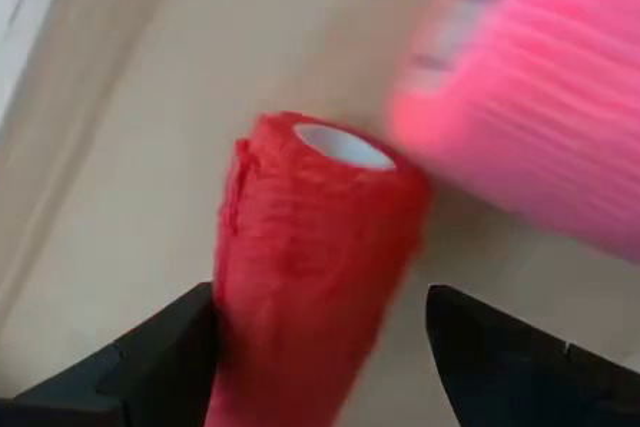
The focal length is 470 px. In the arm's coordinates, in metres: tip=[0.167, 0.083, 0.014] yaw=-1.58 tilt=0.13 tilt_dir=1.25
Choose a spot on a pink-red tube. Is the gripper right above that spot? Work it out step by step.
Pink-red tube: pixel (308, 277)
Spot straight below the gripper: (326, 304)
Gap right in the image ≈ -0.003 m
Gap up in the image ≈ 0.014 m
Image right, in the arm's axes = (cos(yaw), sin(yaw)) = (cos(-1.58), sin(-1.58)) = (-0.009, -1.000)
Image up, in the arm's axes = (-sin(yaw), cos(yaw)) = (1.000, -0.009)
Move = gap right × image right + gap up × image up = -0.003 × (-0.009, -1.000) + 0.014 × (1.000, -0.009) = (0.014, 0.003) m
Target = tip + move = (0.167, 0.083) + (0.014, 0.003) = (0.181, 0.086) m
Length of the move = √(0.014² + 0.003²) = 0.014 m
Lined up (within 0.02 m)? 0.014 < 0.02, so yes
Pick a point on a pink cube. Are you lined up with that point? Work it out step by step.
Pink cube: pixel (596, 105)
Spot straight below the gripper: (326, 304)
Gap right in the image ≈ 0.039 m
Gap up in the image ≈ 0.047 m
Image right, in the arm's axes = (cos(yaw), sin(yaw)) = (cos(-1.58), sin(-1.58)) = (-0.009, -1.000)
Image up, in the arm's axes = (-sin(yaw), cos(yaw)) = (1.000, -0.009)
Move = gap right × image right + gap up × image up = 0.039 × (-0.009, -1.000) + 0.047 × (1.000, -0.009) = (0.047, -0.039) m
Target = tip + move = (0.167, 0.083) + (0.047, -0.039) = (0.214, 0.044) m
Length of the move = √(0.047² + (-0.039)²) = 0.061 m
Lined up (within 0.02 m)? 0.061 ≥ 0.02, so no
